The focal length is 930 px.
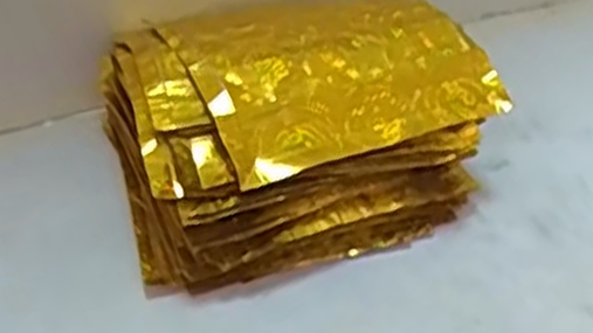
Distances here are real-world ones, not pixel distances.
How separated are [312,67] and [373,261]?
102mm

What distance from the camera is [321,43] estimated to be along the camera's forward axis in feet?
1.523

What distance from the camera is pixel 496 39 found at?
0.618 metres

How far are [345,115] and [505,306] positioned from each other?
121 millimetres

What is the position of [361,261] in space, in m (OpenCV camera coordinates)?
(0.033, 0.048, 0.466)

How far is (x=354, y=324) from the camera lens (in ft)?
1.438

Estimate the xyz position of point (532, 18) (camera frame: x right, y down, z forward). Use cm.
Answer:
(16.2, -10.2, 64.2)

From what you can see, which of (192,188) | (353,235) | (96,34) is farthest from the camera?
(96,34)

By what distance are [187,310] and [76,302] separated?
5.4cm

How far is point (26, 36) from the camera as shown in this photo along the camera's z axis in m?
0.484

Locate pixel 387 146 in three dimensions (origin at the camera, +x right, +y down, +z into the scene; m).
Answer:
(0.044, -0.010, 0.449)

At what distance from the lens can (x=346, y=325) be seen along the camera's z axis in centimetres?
43.8

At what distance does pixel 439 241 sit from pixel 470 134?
0.191 ft

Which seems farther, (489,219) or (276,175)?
(489,219)

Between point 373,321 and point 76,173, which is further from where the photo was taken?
point 76,173

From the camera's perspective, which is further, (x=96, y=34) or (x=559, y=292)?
(x=96, y=34)

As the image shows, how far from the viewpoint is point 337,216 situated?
1.495 ft

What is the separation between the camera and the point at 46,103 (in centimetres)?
53.1

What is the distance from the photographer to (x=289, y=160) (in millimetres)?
433

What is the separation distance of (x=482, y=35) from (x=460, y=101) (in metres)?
0.159

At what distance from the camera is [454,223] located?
488 millimetres

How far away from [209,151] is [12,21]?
0.407ft

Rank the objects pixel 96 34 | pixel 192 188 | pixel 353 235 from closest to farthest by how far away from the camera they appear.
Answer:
pixel 192 188, pixel 353 235, pixel 96 34
